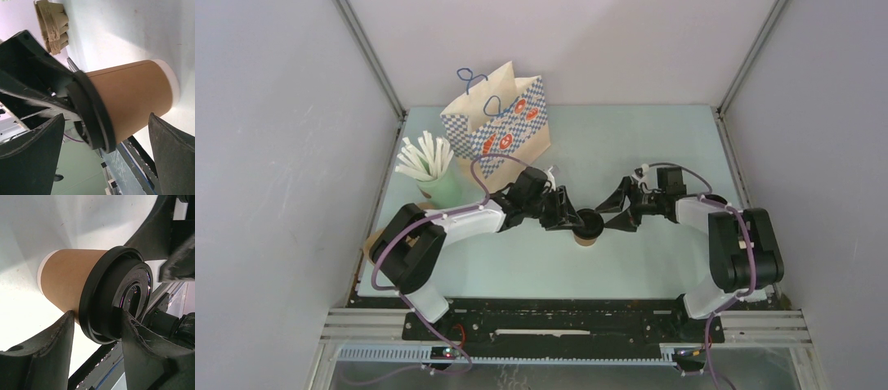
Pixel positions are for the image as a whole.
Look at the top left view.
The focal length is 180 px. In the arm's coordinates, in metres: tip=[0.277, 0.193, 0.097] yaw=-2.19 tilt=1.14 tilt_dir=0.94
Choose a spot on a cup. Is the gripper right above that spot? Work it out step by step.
Cup: at (129, 97)
Going straight down, the gripper lands at: (120, 111)
Offset right in the image ≈ -0.011 m, ignoring height (the point only appears right of the landing spot because of the viewpoint)
Offset up in the image ≈ 0.001 m
Image right, in the arm's axes = (cos(yaw), sin(yaw)) = (cos(-2.19), sin(-2.19)) = (-0.580, -0.814)
Image up, in the arm's axes = (-sin(yaw), cos(yaw)) = (0.814, -0.580)
Move = offset right * image right + offset up * image up = -0.011 * (-0.580, -0.814) + 0.001 * (0.814, -0.580) = (0.007, 0.008) m
Target = tip + move = (0.277, 0.193) + (0.007, 0.008) = (0.284, 0.201) m
Distance to move = sqrt(0.007^2 + 0.008^2) = 0.011 m
Lined up (within 0.02 m)? 0.011 < 0.02, so yes
